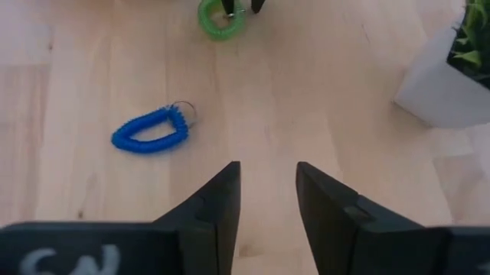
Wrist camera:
If the bright blue spring keychain swapped spots with whatever lies at the centre of the frame, would the centre item head right or left?
left
Of the left or right border of the picture, which does the bright blue spring keychain sit nearer to?
left
What sign is the white pot @ 439,95's horizontal offset from centre if leftward counts as positive, positive or negative?
negative
